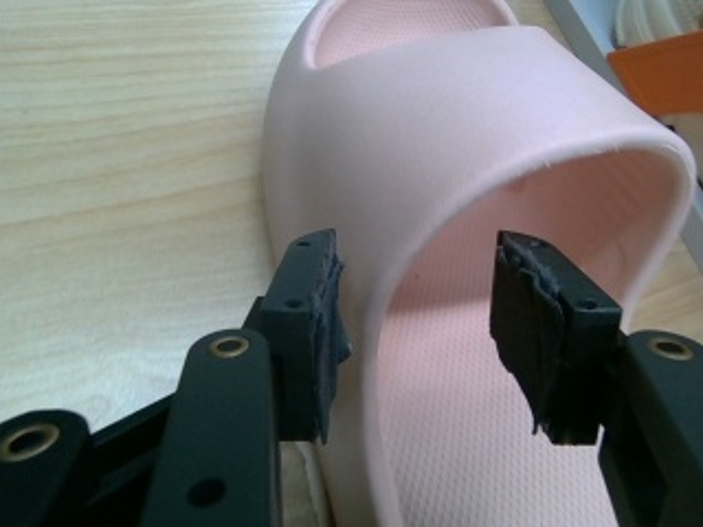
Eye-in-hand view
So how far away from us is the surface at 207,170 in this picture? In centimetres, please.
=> 17.1 centimetres
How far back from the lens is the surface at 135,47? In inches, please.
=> 7.4 inches
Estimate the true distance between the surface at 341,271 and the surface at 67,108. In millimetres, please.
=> 134 millimetres
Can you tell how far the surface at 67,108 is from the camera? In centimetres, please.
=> 17.0 centimetres
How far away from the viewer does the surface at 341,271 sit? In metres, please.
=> 0.098 metres
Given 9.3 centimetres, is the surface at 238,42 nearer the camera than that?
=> no
